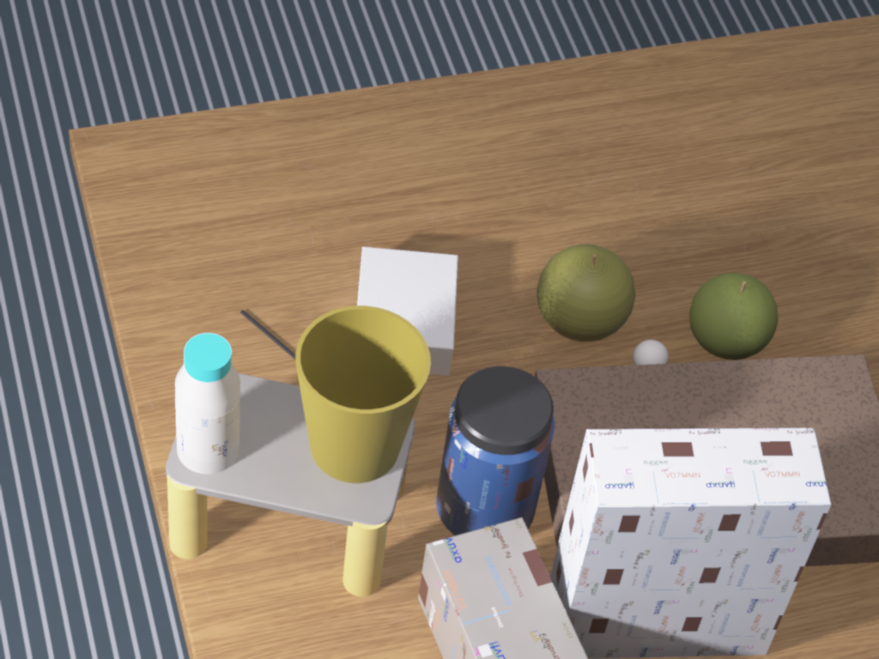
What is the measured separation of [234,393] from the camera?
132.7 centimetres

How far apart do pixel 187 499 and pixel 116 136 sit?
0.42m

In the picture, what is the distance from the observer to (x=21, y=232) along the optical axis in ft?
8.47

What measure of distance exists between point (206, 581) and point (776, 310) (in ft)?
1.58

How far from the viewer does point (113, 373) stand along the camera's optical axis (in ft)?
8.07

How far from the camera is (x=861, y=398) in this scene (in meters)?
1.53

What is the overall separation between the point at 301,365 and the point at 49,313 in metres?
1.24

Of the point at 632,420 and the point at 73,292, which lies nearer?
the point at 632,420

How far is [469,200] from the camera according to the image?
167.2cm

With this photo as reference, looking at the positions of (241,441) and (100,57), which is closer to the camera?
(241,441)

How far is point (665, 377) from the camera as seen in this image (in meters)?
1.53

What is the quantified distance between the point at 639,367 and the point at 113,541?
96.5 cm

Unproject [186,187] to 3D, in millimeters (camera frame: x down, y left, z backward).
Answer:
(-115, 205, -1654)

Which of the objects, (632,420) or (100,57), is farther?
(100,57)

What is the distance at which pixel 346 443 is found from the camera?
4.384 ft

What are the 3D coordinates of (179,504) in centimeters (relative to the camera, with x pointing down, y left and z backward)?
(11.9, 17.6, -138.7)

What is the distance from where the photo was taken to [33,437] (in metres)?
2.39

